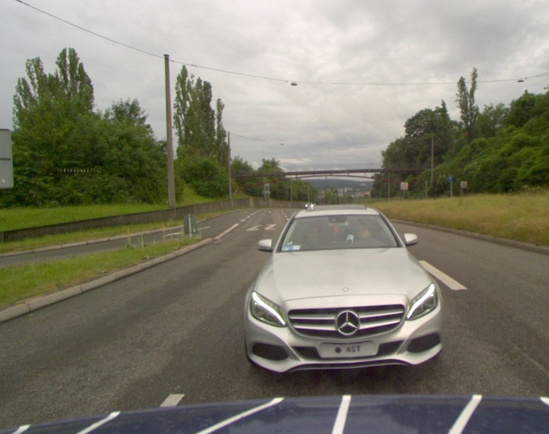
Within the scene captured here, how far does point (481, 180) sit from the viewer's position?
4626cm

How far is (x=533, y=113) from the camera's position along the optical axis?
191 feet

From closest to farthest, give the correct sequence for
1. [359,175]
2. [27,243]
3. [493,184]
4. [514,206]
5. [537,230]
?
[537,230] < [514,206] < [27,243] < [493,184] < [359,175]

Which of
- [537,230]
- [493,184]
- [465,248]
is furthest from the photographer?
[493,184]

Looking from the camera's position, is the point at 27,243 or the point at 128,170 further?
the point at 128,170

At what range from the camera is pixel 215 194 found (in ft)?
174

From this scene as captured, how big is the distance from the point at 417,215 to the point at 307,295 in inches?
724

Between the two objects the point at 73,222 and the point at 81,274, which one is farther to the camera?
the point at 73,222

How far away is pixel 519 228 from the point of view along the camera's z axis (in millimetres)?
9644

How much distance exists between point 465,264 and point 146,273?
770 cm

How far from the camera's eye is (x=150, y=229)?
2395 centimetres

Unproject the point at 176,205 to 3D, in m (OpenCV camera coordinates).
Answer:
(-6.72, -0.90, 30.14)

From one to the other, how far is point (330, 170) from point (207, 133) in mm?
27082

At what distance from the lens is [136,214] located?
1009 inches

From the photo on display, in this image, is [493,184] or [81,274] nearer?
[81,274]

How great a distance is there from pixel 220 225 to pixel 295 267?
2286cm

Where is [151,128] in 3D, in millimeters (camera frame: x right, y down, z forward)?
(-10386, -7920, 36906)

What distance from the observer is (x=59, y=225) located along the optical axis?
74.3ft

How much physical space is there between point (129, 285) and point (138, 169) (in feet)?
82.2

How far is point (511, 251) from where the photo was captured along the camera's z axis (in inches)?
388

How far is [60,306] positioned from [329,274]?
5.34 metres

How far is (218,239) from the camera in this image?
1833 centimetres

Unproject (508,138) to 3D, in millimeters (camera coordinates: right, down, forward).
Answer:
(35820, -11987, 52774)
